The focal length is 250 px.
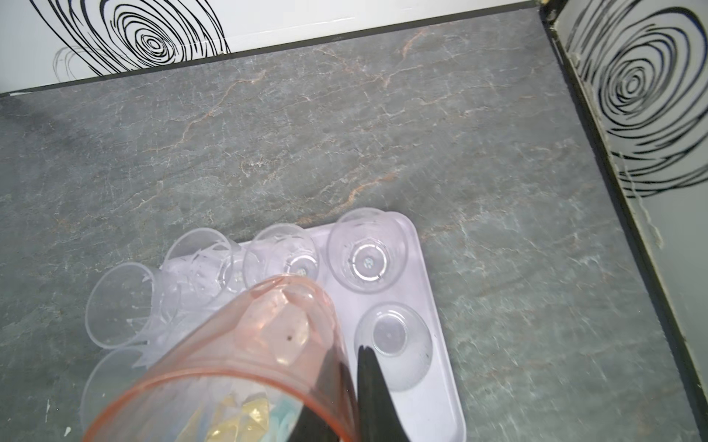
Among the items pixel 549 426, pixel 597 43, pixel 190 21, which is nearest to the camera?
pixel 549 426

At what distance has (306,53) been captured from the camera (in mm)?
463

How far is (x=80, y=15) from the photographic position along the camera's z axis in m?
0.45

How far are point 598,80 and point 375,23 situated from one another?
0.38 metres

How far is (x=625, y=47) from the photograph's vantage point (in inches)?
13.88

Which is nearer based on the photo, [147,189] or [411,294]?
[411,294]

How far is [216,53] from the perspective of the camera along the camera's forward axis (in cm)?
51.9

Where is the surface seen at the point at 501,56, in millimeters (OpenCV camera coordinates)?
(255, -250, 408)

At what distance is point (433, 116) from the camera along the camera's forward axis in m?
0.39

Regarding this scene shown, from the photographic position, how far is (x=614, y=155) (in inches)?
14.85

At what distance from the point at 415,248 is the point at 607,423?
25.9 centimetres

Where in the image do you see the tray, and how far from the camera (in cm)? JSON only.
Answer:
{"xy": [430, 402], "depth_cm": 28.3}

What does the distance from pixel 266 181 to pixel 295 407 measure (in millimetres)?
337

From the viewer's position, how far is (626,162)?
362 mm

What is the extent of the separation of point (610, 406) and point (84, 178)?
81.5cm

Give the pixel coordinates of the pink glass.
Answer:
[245, 364]

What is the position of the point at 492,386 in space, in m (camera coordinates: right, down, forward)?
(0.168, 0.179, 0.284)

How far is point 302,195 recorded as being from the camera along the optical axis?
382 mm

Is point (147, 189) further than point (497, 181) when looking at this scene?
Yes
